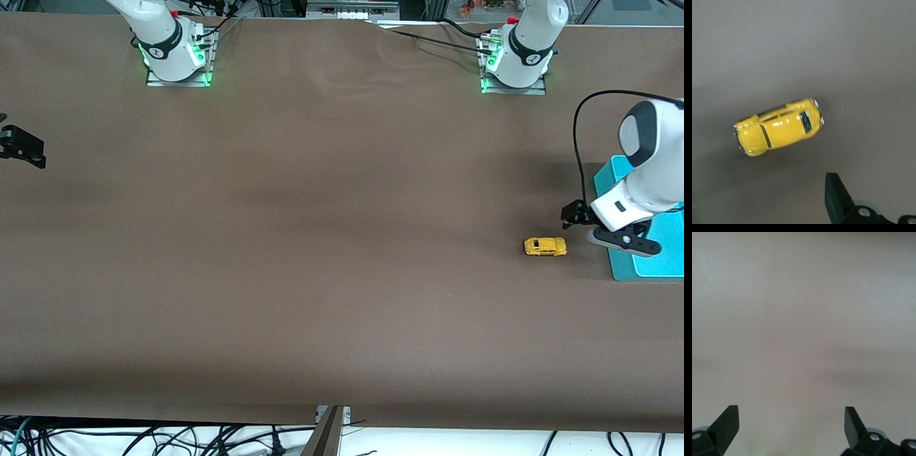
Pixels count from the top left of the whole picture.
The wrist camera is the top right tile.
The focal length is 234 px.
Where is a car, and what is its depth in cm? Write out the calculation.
Location: (778, 127)
Edge pixels: (737, 141), (821, 112)
Span in the image = sqrt((821 - 737)^2 + (141 - 112)^2) = 89 px
Real span ≈ 10.8 cm
Distance = focal length * real span / span in the image = 234 * 10.8 / 89 = 28.4 cm
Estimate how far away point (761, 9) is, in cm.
28.3
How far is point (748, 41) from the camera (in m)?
0.288
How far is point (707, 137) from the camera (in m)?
0.302
